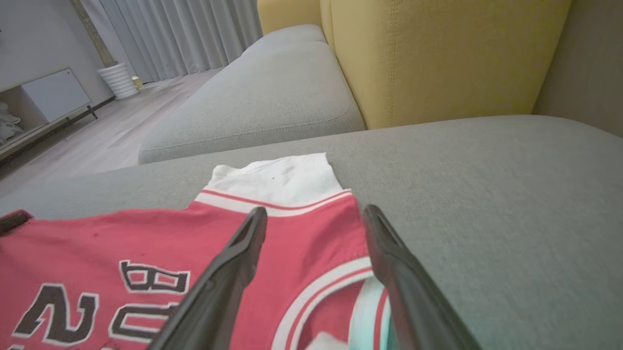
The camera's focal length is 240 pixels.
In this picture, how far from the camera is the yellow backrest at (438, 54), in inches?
15.0 inches.

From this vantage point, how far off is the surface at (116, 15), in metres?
2.963 metres.

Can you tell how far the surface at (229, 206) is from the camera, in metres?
0.228 metres.

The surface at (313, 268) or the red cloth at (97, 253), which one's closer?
The surface at (313, 268).

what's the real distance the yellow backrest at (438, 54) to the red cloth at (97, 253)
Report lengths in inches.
20.4 inches.

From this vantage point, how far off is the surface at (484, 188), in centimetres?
21.6 centimetres.

